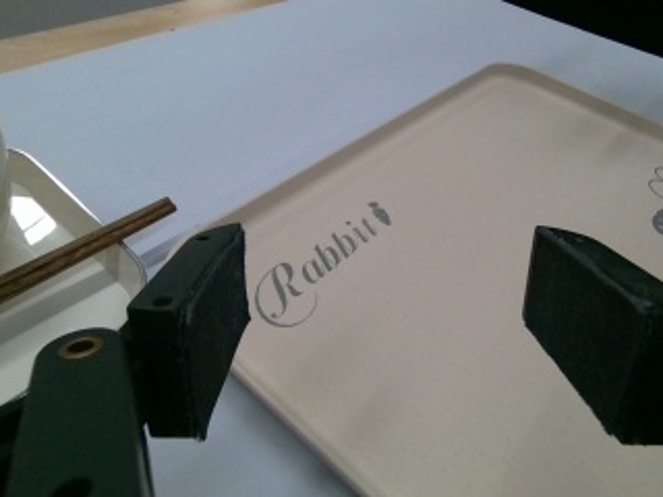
(1) Need depth of pixel (260, 92) from the camera. Report lengths in inches. Just the number.
Solution: 13.6
(2) depth from camera for pixel (247, 185)
Report lengths in inches. Just the number.
Solution: 10.6
(3) Now find how far pixel (260, 92) is from pixel (365, 319). Report lengths in inches. Just the number.
Solution: 8.6
